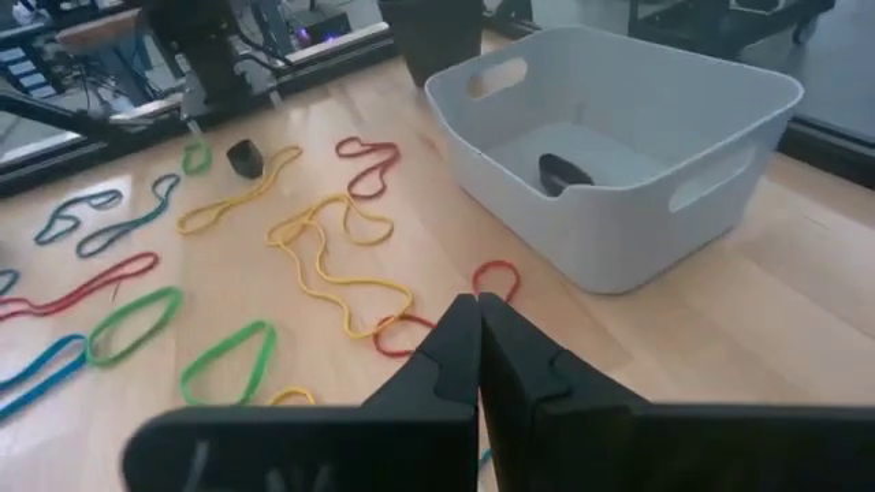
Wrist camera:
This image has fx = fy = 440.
estimated width of the bin near <617, 137> - 20.2 cm.
the bin near <617, 137> camera distance - 35.3 cm.
